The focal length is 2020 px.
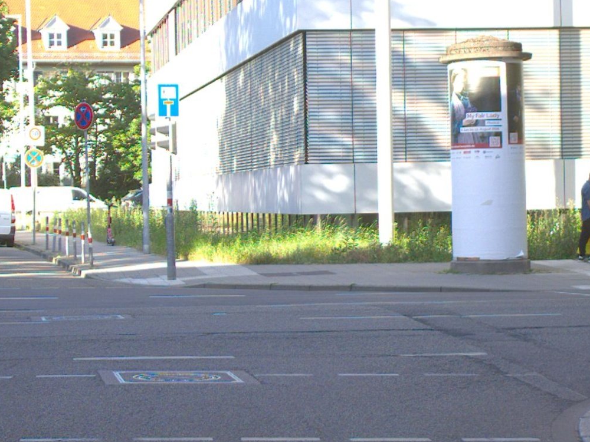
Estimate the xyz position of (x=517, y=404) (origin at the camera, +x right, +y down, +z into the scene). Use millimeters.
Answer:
(1651, 1357, 15075)

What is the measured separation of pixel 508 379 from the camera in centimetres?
1692

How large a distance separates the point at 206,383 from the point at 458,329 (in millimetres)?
6657

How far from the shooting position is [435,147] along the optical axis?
4748 cm

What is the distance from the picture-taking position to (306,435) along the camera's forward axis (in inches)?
517

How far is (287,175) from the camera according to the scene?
2087 inches

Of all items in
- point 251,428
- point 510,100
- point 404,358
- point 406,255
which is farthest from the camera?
point 406,255

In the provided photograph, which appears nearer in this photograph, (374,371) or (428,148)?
(374,371)

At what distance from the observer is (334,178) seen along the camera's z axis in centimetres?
4701

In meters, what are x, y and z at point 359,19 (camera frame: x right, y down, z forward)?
(1.49, -4.65, 47.03)

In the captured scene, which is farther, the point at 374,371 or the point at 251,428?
the point at 374,371

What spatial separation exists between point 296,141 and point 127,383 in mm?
35765

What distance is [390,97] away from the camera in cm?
4729

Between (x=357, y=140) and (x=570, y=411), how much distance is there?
32.7 meters

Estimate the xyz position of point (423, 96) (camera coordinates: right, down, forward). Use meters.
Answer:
(3.00, -2.91, 47.43)

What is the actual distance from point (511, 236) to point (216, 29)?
3680 centimetres

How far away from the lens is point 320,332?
22.0m

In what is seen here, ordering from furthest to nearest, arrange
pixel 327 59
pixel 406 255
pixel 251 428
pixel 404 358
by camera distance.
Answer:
pixel 327 59, pixel 406 255, pixel 404 358, pixel 251 428

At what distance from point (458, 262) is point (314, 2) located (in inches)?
386

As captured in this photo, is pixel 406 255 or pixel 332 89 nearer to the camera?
pixel 406 255

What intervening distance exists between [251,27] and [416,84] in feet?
44.0

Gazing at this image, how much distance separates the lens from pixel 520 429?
44.4 ft

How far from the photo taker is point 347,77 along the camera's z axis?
4712 cm
